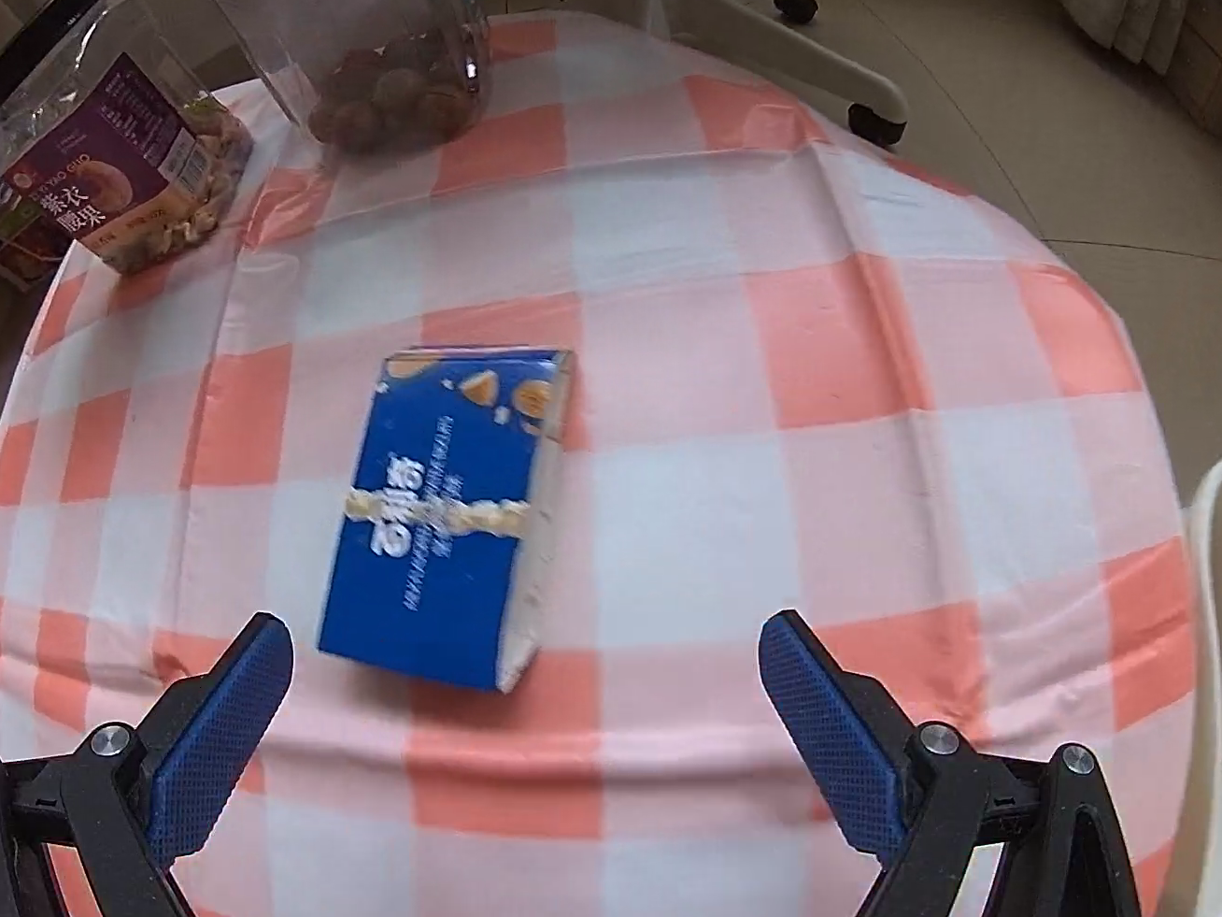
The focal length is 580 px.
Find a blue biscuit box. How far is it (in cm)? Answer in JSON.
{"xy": [443, 548], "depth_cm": 14.8}
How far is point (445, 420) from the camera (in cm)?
16.1
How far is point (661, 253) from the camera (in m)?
0.183
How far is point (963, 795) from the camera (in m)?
0.050
